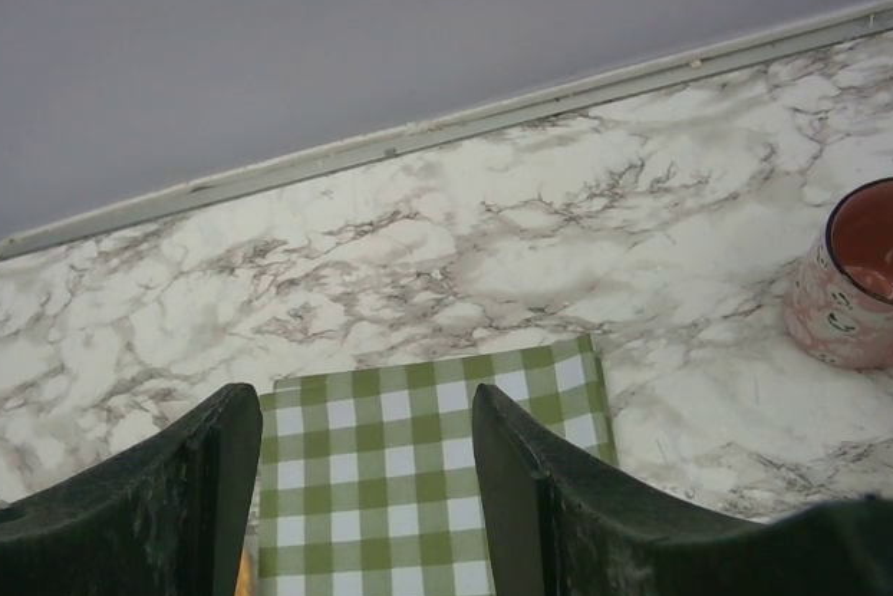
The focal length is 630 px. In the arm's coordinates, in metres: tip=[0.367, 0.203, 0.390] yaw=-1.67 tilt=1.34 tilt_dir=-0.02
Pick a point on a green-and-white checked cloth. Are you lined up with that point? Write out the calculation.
Green-and-white checked cloth: at (375, 575)
Going straight down, the gripper lands at: (546, 551)
Offset right in the image: about -0.135 m
Offset up in the image: about -0.011 m
Image right, in the arm's axes = (cos(yaw), sin(yaw)) = (cos(-1.67), sin(-1.67)) = (-0.099, -0.995)
Image up, in the arm's axes = (-sin(yaw), cos(yaw)) = (0.995, -0.099)
Move = offset right * image right + offset up * image up = -0.135 * (-0.099, -0.995) + (-0.011) * (0.995, -0.099) = (0.002, 0.135) m
Goal = tip + move = (0.367, 0.203) + (0.002, 0.135) = (0.369, 0.338) m
Length of the move = sqrt(0.002^2 + 0.135^2) = 0.135 m
Lined up (within 0.02 m)? 0.135 >= 0.02, so no
